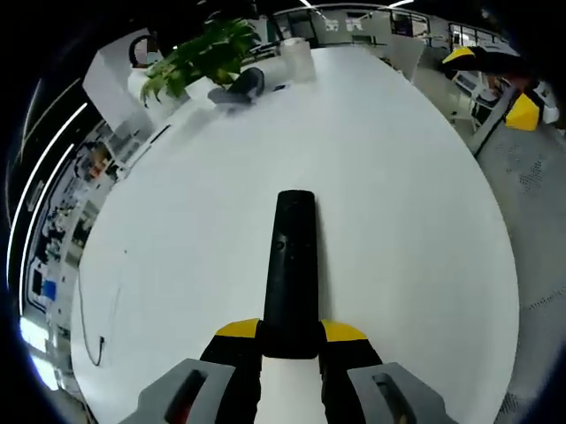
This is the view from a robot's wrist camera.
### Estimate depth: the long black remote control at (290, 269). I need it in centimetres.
12.8 cm

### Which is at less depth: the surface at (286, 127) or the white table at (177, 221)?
The white table at (177, 221)

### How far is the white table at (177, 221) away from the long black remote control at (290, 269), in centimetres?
21.2 cm

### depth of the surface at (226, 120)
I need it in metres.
0.383 m

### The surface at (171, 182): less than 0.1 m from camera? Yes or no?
No

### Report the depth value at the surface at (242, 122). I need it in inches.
13.7 in

